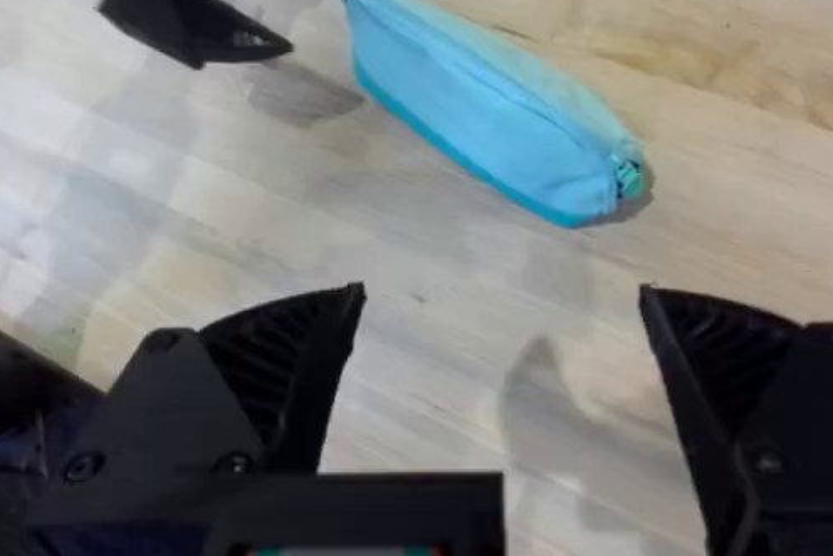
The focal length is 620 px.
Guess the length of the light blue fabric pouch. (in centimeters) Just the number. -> 23.4
